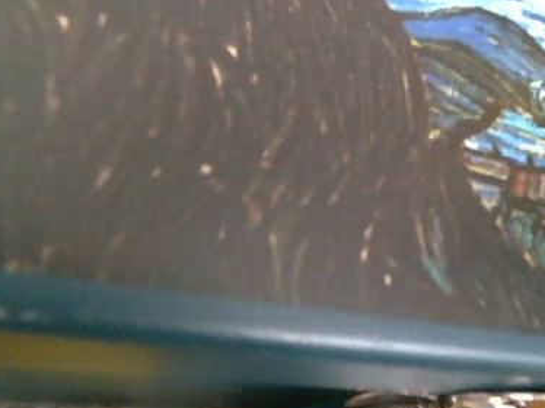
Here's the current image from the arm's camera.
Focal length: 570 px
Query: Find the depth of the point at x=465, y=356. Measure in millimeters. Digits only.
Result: 43
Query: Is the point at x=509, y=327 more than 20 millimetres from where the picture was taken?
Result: Yes
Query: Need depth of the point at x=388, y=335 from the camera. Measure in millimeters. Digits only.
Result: 42
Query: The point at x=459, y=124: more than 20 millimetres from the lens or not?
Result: Yes
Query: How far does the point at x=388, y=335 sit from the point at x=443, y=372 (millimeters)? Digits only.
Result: 7
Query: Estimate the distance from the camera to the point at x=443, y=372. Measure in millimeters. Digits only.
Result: 45
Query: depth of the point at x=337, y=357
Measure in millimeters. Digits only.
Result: 41
